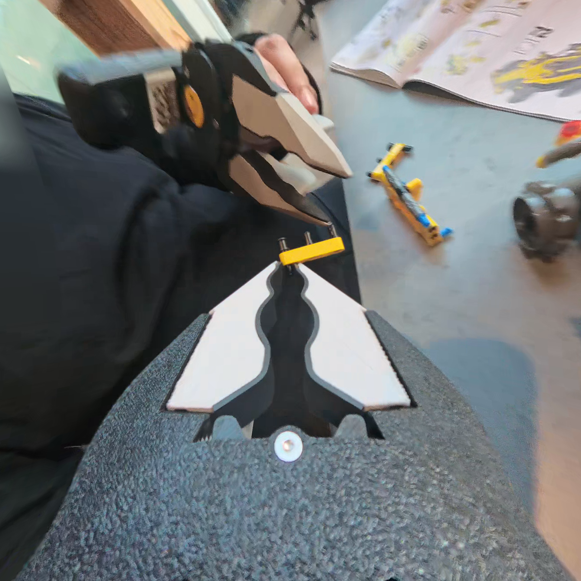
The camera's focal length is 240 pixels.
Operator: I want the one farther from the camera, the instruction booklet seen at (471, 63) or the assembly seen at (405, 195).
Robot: the instruction booklet
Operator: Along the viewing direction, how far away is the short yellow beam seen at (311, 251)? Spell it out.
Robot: fifteen centimetres
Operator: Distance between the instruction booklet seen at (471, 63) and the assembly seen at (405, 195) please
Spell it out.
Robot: fifteen centimetres
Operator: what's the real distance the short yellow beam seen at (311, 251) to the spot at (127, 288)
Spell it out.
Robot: nineteen centimetres
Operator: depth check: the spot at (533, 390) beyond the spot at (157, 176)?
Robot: nope
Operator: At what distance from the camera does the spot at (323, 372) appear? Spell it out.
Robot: seven centimetres
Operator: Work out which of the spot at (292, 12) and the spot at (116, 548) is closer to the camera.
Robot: the spot at (116, 548)
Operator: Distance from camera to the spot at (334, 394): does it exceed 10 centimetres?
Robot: nope
